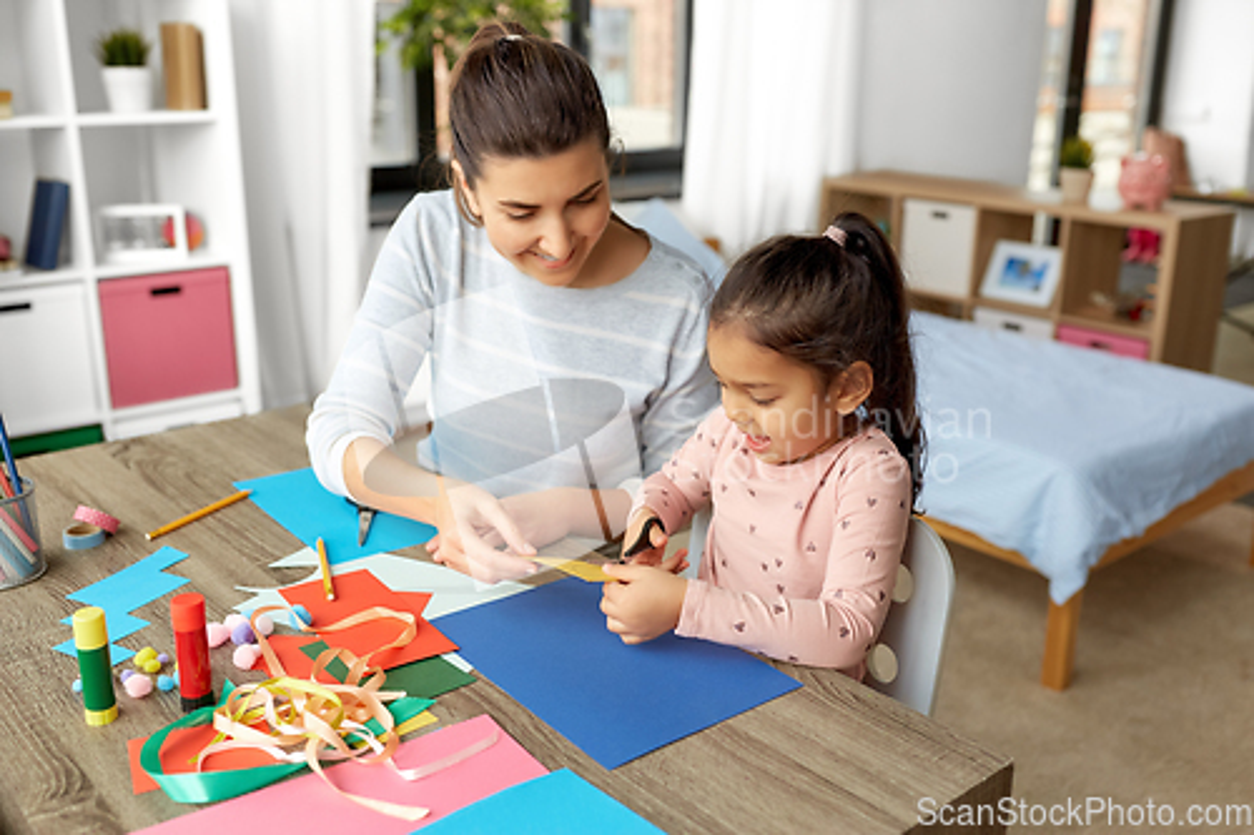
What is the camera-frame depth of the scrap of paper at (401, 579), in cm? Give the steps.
Opposite edges: (237, 586), (514, 594)
Physical size across the line of sight ≈ 27.6 cm
Apparent size = √((514 - 237)² + (594 - 586)²) = 277 px
Focal length ≈ 1050 px
Distance from the camera = focal length × physical size / apparent size = 1050 × 27.6 / 277 = 104.6 cm
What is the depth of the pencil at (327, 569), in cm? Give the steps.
Opposite edges: (318, 537), (332, 601)
Physical size across the line of sight ≈ 6.3 cm
Apparent size = √((332 - 318)² + (601 - 537)²) = 66 px
Distance from the camera = focal length × physical size / apparent size = 1050 × 6.3 / 66 = 100.2 cm
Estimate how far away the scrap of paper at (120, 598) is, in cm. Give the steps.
Opposite edges: (53, 649), (188, 580)
Physical size across the line of sight ≈ 14.7 cm
Apparent size = √((188 - 53)² + (649 - 580)²) = 152 px
Distance from the camera = focal length × physical size / apparent size = 1050 × 14.7 / 152 = 101.5 cm
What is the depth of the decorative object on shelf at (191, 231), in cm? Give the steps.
Opposite edges: (161, 231), (204, 231)
Physical size across the line of sight ≈ 10.4 cm
Apparent size = 204 - 161 = 43 px
Distance from the camera = focal length × physical size / apparent size = 1050 × 10.4 / 43 = 254.0 cm
